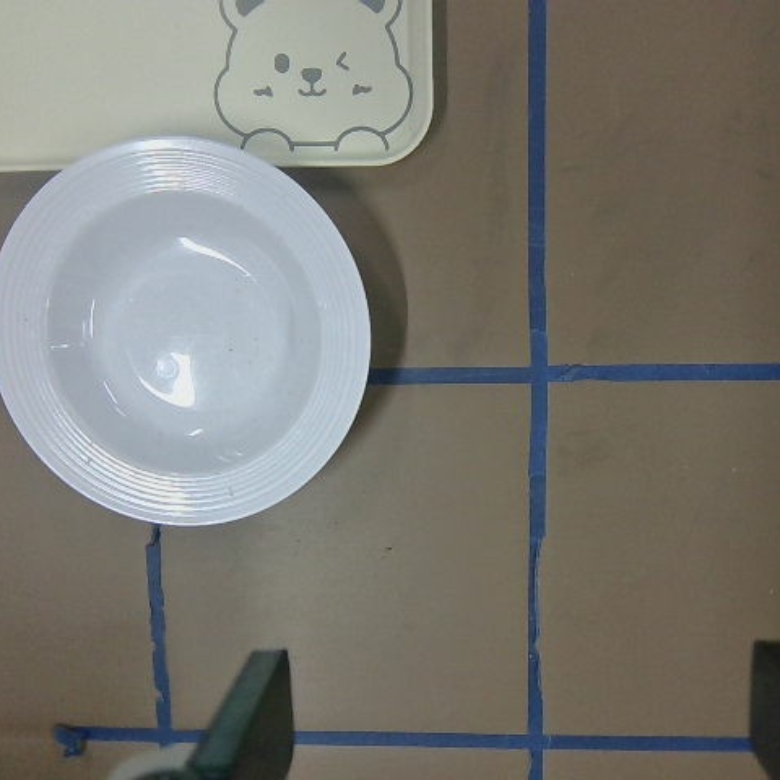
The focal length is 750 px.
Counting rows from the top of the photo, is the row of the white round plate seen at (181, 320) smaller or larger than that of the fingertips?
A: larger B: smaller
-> B
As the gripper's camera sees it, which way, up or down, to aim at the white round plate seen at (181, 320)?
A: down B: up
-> B
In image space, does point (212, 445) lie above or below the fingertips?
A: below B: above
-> B
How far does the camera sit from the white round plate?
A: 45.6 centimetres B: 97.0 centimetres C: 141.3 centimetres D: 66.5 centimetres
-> A
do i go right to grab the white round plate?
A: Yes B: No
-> B
